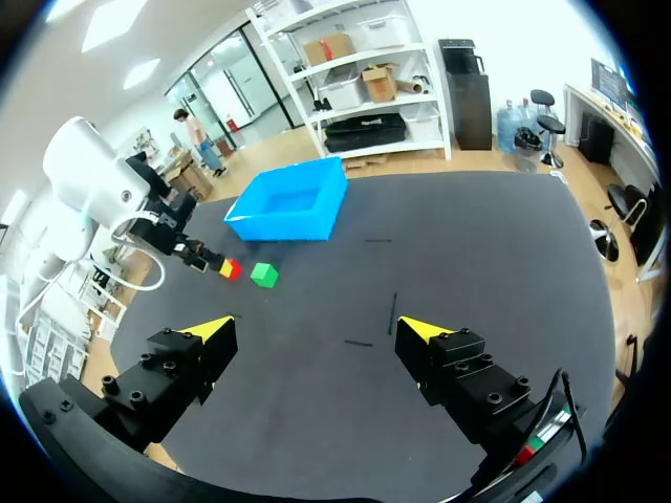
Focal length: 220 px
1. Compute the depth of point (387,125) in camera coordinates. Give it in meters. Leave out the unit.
1.619
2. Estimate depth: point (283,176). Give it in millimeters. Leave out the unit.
499
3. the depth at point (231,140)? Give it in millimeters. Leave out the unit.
3769
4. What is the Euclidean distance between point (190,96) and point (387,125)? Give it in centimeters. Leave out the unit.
391.6
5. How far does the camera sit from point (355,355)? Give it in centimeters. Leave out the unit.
24.3
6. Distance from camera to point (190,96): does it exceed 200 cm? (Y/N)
Y
